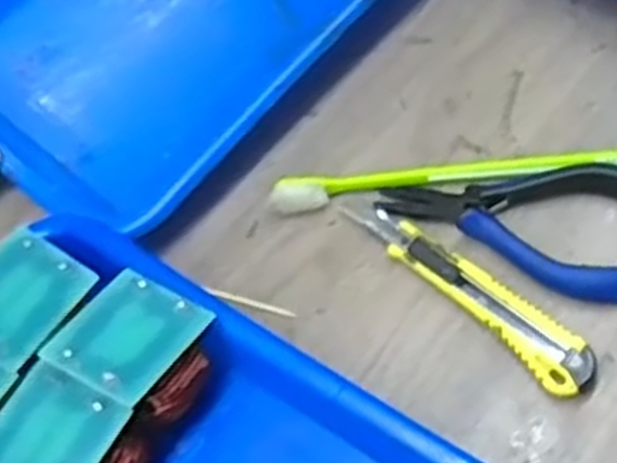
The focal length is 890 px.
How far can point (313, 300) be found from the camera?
415 mm

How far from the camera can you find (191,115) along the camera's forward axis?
1.574 feet

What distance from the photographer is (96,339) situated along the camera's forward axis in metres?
0.372

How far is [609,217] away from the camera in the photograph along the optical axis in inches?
15.28

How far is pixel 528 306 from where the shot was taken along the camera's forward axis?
1.224ft

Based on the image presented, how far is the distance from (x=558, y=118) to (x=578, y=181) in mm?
46

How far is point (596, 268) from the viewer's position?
0.373 metres

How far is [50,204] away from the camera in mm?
447

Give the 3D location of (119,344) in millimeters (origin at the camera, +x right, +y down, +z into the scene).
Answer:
(-67, 43, 368)

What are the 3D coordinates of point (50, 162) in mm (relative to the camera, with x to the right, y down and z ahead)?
(-121, -35, 485)

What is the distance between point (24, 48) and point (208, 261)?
0.174m

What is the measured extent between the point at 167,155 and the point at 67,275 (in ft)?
0.330

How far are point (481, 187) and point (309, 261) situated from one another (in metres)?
0.088

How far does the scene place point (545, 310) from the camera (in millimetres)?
379

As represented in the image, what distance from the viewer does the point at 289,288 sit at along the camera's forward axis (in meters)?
0.424

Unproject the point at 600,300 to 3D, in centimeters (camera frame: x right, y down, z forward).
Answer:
(12.8, 3.1, 37.2)

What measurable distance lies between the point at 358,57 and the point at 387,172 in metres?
0.081
